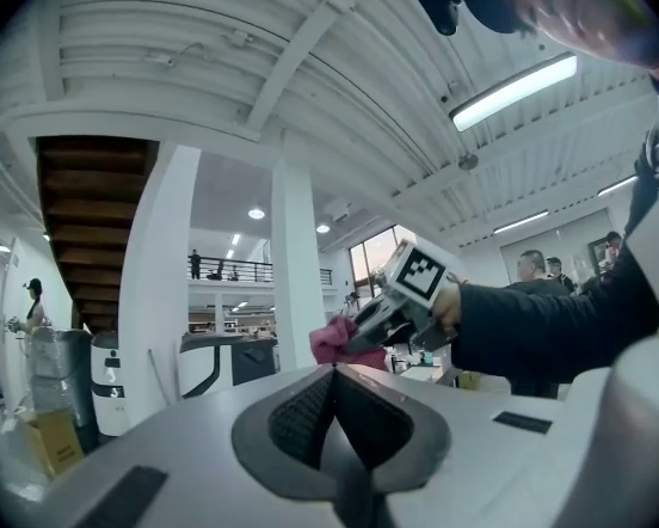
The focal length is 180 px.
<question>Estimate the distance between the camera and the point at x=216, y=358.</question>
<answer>It's roughly 3.3 feet from the lens.</answer>
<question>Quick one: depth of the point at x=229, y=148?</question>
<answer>Maybe 3.9 feet.</answer>
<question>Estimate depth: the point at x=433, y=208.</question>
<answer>That's 9.0 feet.</answer>
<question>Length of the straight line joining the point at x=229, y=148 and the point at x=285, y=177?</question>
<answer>Roughly 1.8 feet.</answer>
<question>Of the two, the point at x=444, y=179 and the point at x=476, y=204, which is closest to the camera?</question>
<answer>That would be the point at x=444, y=179.</answer>
